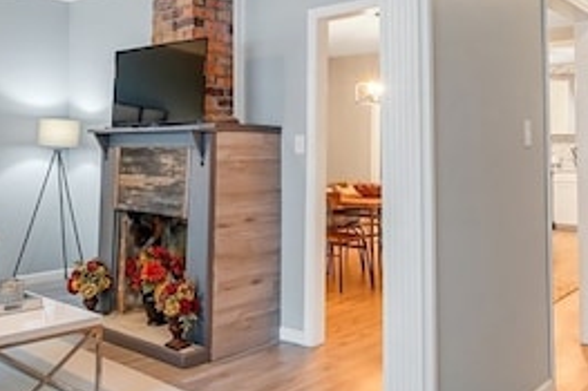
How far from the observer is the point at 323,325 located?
4249mm

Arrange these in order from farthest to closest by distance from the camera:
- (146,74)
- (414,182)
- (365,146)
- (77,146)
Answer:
(365,146) > (77,146) > (146,74) > (414,182)

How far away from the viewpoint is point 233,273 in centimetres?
396

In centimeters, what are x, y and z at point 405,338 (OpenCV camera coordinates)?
(37, 48, 230)

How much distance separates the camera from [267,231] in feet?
13.7

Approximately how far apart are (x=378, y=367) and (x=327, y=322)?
3.15ft

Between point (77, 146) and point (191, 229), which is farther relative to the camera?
point (77, 146)

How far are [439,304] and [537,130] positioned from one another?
1291 mm

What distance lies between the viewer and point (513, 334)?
2.97 metres

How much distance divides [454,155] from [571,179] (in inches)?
352

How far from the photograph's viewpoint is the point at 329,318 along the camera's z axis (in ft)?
15.8

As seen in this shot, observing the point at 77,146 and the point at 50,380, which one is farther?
the point at 77,146

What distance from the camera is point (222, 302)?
12.7 feet

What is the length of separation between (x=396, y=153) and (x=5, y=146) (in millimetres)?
4263

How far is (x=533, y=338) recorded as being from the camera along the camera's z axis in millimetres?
3188

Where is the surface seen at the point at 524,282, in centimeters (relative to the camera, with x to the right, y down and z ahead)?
(101, 39, 310)

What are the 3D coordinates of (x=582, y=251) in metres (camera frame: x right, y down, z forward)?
(1.74, 0.34, 4.28)

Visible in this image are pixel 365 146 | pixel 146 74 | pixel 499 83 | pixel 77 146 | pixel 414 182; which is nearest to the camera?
pixel 414 182

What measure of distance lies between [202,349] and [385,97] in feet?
6.80

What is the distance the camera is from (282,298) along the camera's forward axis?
428 cm

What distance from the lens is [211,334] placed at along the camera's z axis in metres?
3.81

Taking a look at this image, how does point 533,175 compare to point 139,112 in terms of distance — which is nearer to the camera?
point 533,175

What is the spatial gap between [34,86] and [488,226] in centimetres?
433
